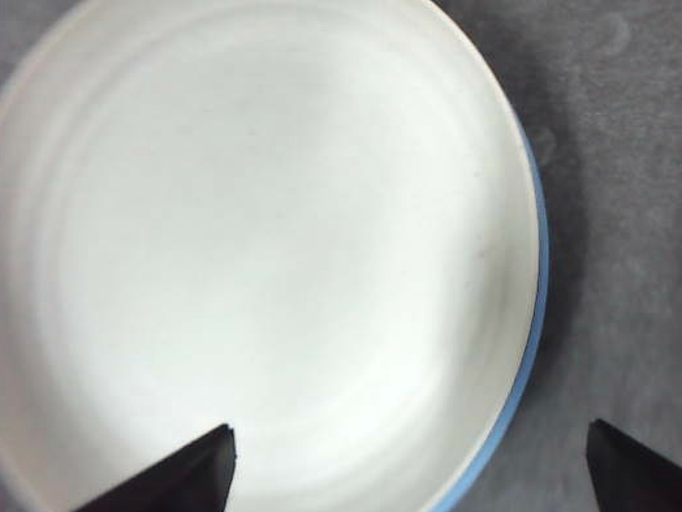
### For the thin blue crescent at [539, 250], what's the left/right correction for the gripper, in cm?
Right by 3.6 centimetres.

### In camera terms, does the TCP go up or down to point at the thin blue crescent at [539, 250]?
Up.

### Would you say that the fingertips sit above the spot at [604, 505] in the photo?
Yes.

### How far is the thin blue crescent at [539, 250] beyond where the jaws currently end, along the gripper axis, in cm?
5.7 centimetres.

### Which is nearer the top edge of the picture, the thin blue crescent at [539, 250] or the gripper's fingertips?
The thin blue crescent at [539, 250].

